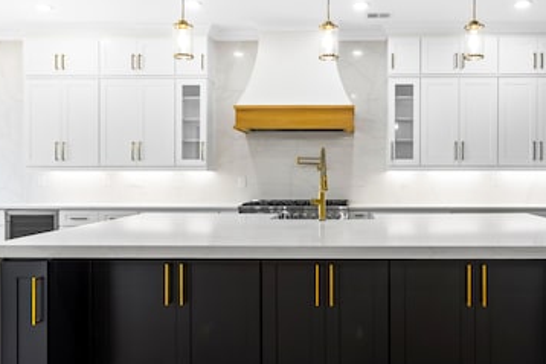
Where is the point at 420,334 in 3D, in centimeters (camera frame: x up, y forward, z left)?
(-75, 256, -73)

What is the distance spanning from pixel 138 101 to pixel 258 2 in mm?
1776

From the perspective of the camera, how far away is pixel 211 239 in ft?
8.39

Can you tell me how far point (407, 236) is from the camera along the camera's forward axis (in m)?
2.54

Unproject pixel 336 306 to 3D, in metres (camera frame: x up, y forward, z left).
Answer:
(-0.62, 2.62, -0.32)

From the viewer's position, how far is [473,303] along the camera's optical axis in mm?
2517

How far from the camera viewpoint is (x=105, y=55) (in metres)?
6.01

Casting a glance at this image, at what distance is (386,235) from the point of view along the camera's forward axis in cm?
261

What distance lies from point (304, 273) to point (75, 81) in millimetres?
4365

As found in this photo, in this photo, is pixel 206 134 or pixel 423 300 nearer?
pixel 423 300

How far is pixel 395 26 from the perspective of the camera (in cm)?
552

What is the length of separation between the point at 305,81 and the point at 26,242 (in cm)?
359

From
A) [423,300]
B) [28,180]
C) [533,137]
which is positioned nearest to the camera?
[423,300]

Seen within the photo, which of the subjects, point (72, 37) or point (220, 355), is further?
point (72, 37)

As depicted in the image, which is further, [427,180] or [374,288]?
[427,180]

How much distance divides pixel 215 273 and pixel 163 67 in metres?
3.72

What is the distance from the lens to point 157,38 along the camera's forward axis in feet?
19.4

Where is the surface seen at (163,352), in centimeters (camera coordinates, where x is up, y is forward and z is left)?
(-85, 276, 53)

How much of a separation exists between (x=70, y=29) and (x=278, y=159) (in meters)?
2.61

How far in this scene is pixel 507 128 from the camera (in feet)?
17.7

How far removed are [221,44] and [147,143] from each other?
4.53ft

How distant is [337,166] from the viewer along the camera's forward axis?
598cm

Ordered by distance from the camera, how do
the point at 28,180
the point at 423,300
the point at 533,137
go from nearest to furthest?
1. the point at 423,300
2. the point at 533,137
3. the point at 28,180
